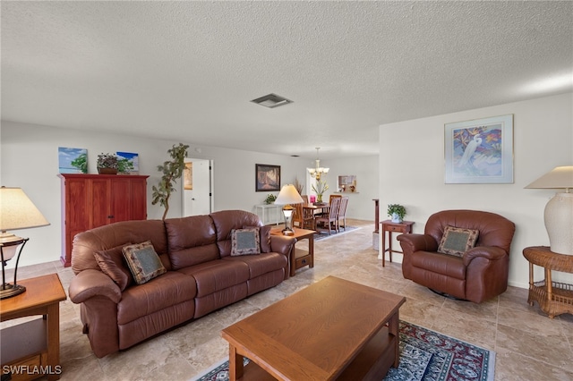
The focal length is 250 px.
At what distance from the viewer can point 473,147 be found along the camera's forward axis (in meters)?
3.50

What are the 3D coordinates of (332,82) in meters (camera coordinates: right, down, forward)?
(0.47, -1.09, 2.57)

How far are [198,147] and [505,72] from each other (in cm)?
572

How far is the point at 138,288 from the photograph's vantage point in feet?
7.05

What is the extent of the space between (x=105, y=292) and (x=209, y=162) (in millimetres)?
5042

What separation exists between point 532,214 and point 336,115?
276 cm

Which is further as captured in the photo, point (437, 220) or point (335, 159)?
point (335, 159)

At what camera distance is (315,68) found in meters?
2.26

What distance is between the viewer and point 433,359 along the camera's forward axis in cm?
188

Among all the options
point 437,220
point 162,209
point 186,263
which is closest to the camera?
point 186,263

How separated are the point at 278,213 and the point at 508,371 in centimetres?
691

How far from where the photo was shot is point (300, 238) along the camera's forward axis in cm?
367

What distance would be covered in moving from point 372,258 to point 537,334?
2350 millimetres

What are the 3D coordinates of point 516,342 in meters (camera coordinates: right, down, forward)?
(1.88, 1.24, 2.08)

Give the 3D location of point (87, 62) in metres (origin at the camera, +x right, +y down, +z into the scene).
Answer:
(-1.66, -1.07, 2.12)

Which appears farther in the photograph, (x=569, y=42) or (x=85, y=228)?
(x=85, y=228)

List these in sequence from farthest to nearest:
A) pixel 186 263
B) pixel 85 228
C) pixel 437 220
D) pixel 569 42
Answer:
pixel 85 228, pixel 437 220, pixel 186 263, pixel 569 42

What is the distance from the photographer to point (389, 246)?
169 inches

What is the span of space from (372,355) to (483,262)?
176 centimetres

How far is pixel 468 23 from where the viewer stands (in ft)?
5.47

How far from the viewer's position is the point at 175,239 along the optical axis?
9.33ft

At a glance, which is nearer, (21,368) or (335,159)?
(21,368)

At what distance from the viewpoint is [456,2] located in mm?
1478
